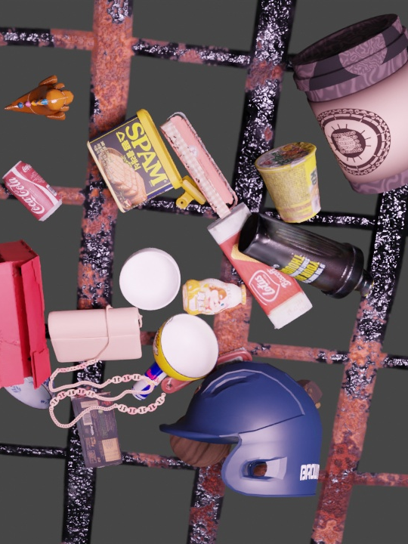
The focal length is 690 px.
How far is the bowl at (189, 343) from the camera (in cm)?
121.7
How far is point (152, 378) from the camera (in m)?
1.248
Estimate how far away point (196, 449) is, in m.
1.290
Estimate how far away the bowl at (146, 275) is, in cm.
119.5
